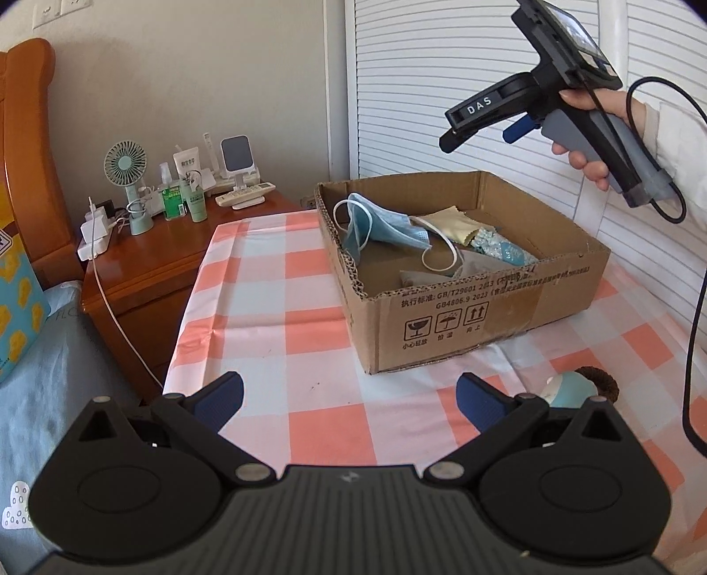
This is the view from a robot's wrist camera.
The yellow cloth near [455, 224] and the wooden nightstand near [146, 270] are 19.6 inches apart.
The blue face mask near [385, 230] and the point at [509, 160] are 16.4 inches apart.
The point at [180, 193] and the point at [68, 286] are 12.9 inches apart.
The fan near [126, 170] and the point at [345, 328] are 24.4 inches apart.
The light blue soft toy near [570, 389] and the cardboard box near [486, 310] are 3.5 inches apart.
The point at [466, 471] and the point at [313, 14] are 43.9 inches apart.
